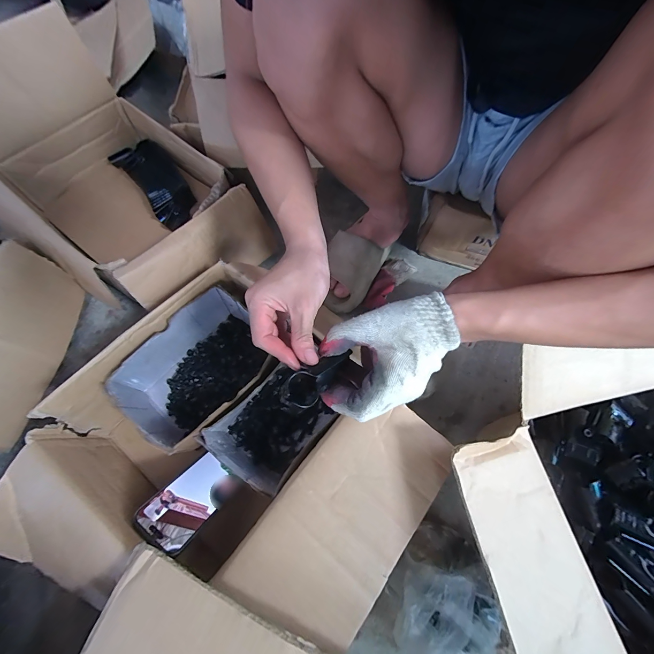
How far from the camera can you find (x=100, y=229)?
2.265ft

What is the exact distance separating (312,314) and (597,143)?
0.823ft

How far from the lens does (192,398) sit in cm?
47.7

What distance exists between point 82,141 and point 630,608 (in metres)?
1.099

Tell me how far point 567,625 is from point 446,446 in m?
0.171

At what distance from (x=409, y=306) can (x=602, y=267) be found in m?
0.155

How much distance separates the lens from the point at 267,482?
0.405m

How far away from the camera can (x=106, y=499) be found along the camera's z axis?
0.351 meters

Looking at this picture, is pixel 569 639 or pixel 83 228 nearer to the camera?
pixel 569 639

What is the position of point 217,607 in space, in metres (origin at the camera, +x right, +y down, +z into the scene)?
(-0.099, 0.253, 0.271)

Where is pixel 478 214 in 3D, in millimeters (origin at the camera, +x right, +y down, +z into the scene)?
(253, -187, 502)

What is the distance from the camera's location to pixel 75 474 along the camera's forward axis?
349mm

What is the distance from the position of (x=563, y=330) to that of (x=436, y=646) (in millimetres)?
347

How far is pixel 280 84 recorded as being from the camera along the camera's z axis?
0.266 m

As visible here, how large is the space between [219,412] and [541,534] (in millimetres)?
386

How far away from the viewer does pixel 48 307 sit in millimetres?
519

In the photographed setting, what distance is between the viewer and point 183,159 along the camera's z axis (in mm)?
635

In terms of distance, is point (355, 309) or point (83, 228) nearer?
point (355, 309)

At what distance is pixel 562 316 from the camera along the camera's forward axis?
9.89 inches

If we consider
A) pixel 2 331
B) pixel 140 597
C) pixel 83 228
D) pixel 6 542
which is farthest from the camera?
pixel 83 228

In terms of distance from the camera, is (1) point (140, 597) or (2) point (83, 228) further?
(2) point (83, 228)

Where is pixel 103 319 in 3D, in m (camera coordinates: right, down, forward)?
(-0.423, -0.014, 0.567)

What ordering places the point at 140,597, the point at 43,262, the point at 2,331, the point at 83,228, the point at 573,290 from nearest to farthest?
the point at 573,290
the point at 140,597
the point at 2,331
the point at 43,262
the point at 83,228
